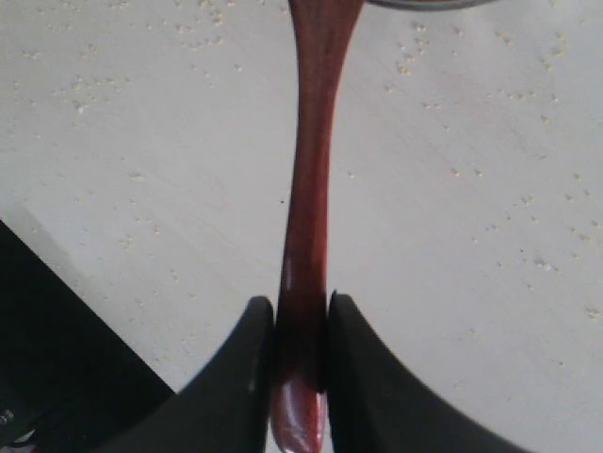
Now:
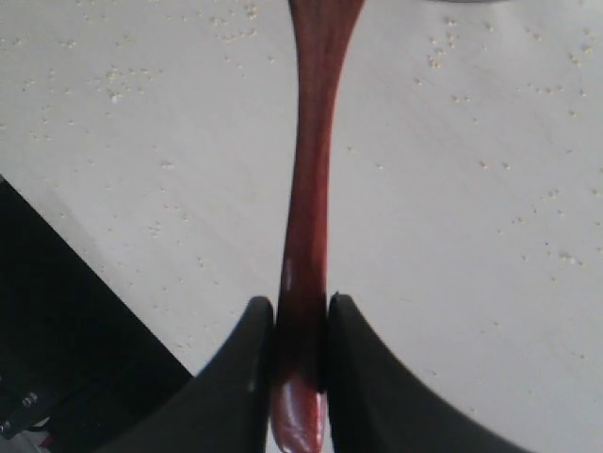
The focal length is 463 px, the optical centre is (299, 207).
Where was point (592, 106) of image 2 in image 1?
[564, 111]
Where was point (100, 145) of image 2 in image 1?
[68, 157]
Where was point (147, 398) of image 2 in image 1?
[126, 413]
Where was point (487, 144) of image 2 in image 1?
[460, 151]
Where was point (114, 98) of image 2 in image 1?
[80, 109]
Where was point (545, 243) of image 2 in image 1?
[521, 250]
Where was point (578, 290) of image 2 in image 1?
[556, 296]
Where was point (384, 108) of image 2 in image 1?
[355, 115]
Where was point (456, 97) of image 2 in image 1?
[427, 104]
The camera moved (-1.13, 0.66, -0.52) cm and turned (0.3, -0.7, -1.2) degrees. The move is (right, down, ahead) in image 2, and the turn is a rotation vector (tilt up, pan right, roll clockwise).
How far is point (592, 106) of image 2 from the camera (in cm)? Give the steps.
In image 1: (564, 111)
Lens distortion: small
Corrected for the turn = (564, 111) rotated by (-0.3, 0.7, 1.2) degrees = (573, 119)
Disparity in x = 573 − 592 = -19 px
Pixels from centre = 573 − 299 = 274 px
Depth = (focal length × move right − pixels from centre × move ahead) ÷ disparity = (463 × (-1.13) − 274 × (-0.52)) ÷ (-19) = (-523.19 − (-142.48)) ÷ (-19) = -380.71 ÷ (-19) = 20.0 cm
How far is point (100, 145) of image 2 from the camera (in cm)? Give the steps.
In image 1: (68, 157)
Lens distortion: small
Corrected for the turn = (68, 157) rotated by (-0.3, 0.7, 1.2) degrees = (76, 155)
Disparity in x = 76 − 100 = -24 px
Pixels from centre = 76 − 299 = -223 px
Depth = (focal length × move right − pixels from centre × move ahead) ÷ disparity = (463 × (-1.13) − (-223) × (-0.52)) ÷ (-24) = (-523.19 − 115.96) ÷ (-24) = -639.15 ÷ (-24) = 26.6 cm
